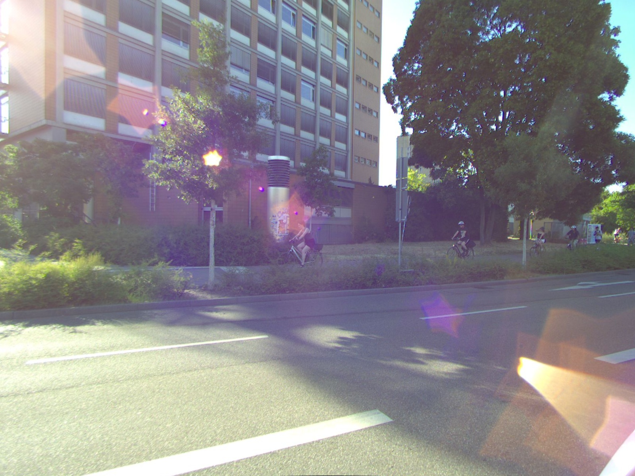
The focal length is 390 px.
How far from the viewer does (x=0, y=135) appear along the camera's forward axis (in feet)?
103

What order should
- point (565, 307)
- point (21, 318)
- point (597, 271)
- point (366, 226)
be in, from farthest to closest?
point (366, 226)
point (597, 271)
point (565, 307)
point (21, 318)

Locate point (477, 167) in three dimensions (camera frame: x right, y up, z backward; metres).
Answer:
(11.20, 4.73, -27.04)

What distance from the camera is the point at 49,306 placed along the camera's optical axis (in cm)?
775

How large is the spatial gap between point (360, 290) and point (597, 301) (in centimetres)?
553

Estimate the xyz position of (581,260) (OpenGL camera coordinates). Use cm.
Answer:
(1057, -87, -1538)

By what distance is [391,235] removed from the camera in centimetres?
3421

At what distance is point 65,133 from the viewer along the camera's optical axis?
2698 cm

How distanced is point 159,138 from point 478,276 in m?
10.3

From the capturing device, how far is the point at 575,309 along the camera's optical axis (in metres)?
7.93

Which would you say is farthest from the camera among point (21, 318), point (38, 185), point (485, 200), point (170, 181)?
point (485, 200)

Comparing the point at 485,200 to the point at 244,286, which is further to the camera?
the point at 485,200

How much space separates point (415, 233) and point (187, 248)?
24.0 meters

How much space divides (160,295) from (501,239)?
97.1 feet

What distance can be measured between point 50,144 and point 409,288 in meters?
22.7

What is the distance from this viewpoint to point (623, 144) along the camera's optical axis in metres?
22.8

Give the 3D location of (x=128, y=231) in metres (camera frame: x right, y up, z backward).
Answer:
(-7.87, 0.28, -16.78)

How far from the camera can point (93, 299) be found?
27.0 ft

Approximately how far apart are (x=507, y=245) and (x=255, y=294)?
22422 millimetres

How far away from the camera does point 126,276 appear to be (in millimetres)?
8439

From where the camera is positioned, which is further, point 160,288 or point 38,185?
point 38,185

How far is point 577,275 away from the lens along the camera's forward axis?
14.4 metres

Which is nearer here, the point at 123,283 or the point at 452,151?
the point at 123,283
